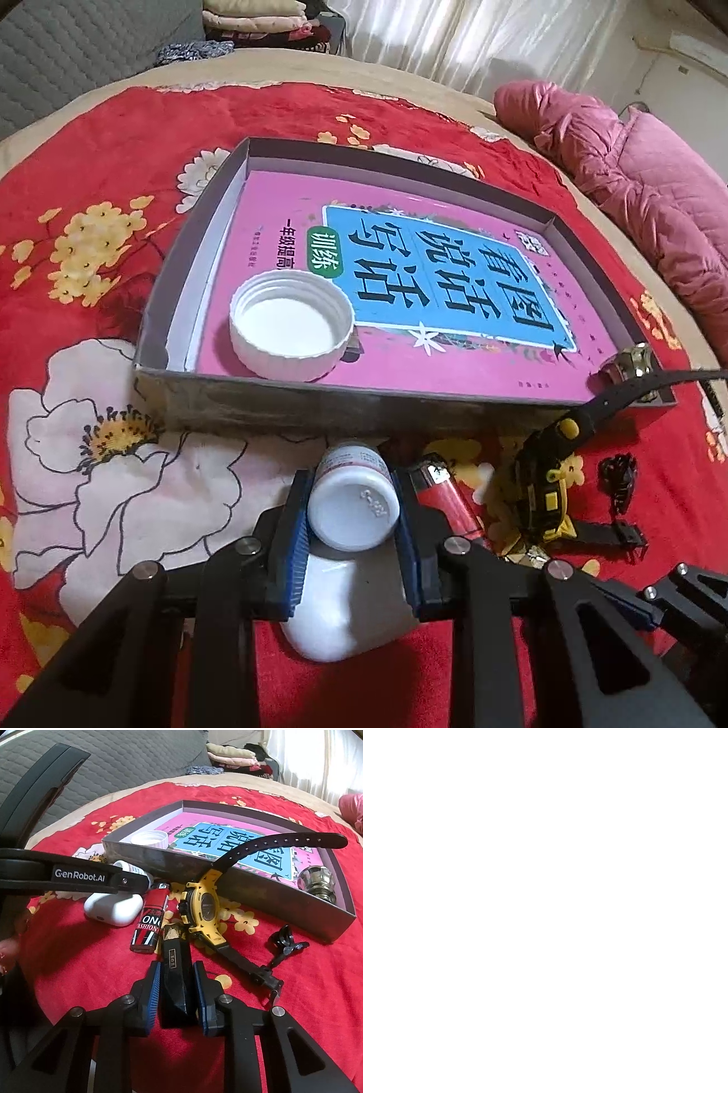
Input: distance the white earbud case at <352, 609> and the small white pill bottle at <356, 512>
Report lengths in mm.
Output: ~33mm.
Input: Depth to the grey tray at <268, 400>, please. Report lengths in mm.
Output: ~105mm.
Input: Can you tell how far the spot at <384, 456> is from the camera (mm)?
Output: ~135mm.
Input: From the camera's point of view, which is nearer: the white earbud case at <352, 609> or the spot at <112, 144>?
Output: The white earbud case at <352, 609>.
